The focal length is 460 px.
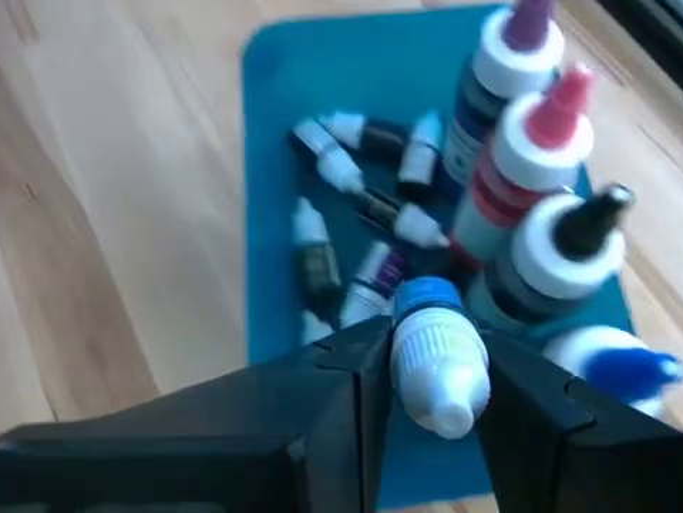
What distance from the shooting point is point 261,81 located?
20.2 centimetres

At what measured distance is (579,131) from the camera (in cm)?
12.6

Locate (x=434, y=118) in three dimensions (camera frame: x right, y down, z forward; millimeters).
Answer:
(47, -69, 231)

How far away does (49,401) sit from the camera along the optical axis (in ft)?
0.707

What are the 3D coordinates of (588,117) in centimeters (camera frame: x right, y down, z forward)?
(13.5, -7.6, 24.1)

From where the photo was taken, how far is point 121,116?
0.266m

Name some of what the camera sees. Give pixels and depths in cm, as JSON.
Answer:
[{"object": "tub", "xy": [282, 86], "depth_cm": 21.6}]

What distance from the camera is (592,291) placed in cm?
12.0

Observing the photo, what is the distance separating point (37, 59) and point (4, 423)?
0.201 meters

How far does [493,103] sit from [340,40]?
8.3cm

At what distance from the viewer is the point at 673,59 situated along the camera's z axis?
0.245 meters

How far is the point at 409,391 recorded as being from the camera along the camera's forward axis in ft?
0.252

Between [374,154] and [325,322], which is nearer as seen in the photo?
[325,322]

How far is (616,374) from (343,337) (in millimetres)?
63

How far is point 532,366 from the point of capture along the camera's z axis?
2.99 inches

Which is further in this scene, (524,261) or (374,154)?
(374,154)

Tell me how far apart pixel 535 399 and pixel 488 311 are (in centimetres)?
10.0

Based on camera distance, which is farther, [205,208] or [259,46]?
[205,208]
